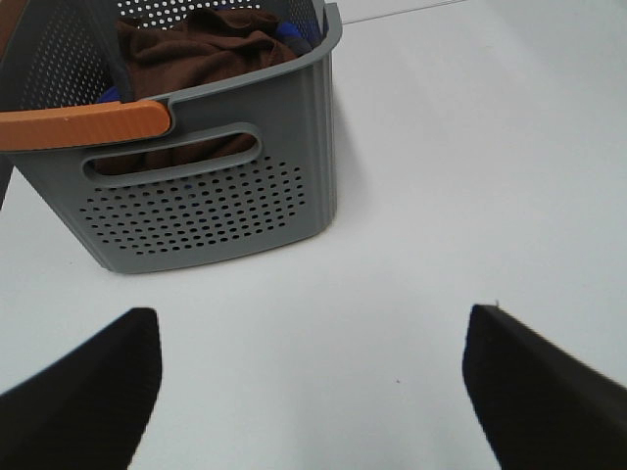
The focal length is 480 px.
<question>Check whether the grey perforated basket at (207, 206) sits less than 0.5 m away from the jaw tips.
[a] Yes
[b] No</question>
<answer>a</answer>
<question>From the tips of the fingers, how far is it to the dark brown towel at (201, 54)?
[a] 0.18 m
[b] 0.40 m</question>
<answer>b</answer>
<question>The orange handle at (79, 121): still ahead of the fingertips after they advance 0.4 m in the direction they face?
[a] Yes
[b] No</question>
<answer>b</answer>
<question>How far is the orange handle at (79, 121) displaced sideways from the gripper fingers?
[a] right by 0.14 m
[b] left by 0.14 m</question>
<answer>b</answer>
